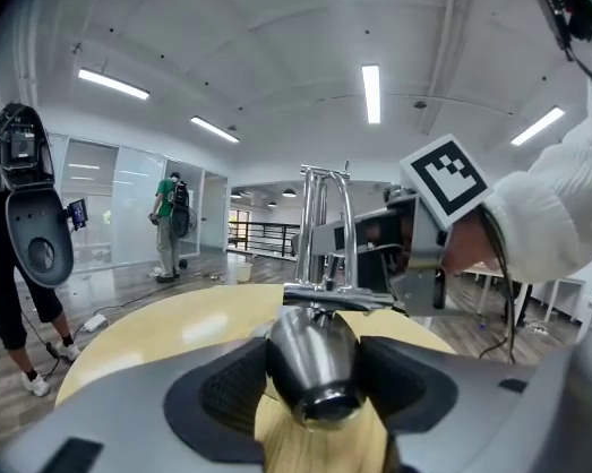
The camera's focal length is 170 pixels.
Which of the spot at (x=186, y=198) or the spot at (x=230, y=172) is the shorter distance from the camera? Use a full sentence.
Of the spot at (x=186, y=198) and the spot at (x=230, y=172), the one in front from the camera's view is the spot at (x=186, y=198).
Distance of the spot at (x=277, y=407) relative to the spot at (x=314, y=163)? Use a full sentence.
The distance separating the spot at (x=314, y=163) and the spot at (x=277, y=407) is roughly 453 centimetres.
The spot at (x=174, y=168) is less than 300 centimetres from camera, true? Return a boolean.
False
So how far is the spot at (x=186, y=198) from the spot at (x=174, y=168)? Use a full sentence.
In the real scene, the spot at (x=186, y=198) and the spot at (x=174, y=168) are separated by 210 centimetres, point to point.
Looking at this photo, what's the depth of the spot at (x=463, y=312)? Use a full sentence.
The distance from the camera to the spot at (x=463, y=312) is 162 centimetres.
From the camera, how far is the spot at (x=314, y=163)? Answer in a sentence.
The distance between the camera and the spot at (x=314, y=163) comes out to 415 centimetres.
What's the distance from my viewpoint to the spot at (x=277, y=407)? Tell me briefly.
The camera depth at the spot at (x=277, y=407) is 13 centimetres.
